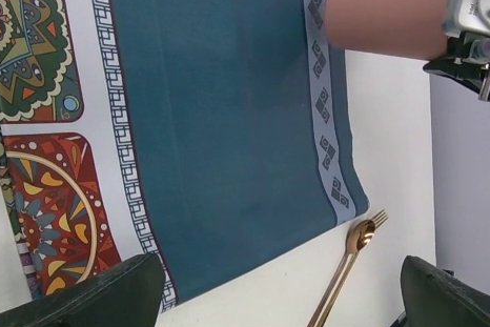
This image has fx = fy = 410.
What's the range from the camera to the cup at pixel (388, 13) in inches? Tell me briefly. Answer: The range from the camera to the cup at pixel (388, 13) is 14.9 inches.
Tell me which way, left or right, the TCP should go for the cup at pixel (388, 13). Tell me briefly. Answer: To grasp the cup at pixel (388, 13), the jaws have to slide right.
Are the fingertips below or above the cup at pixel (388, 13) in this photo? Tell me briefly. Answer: In the photo, the fingertips are below the cup at pixel (388, 13).
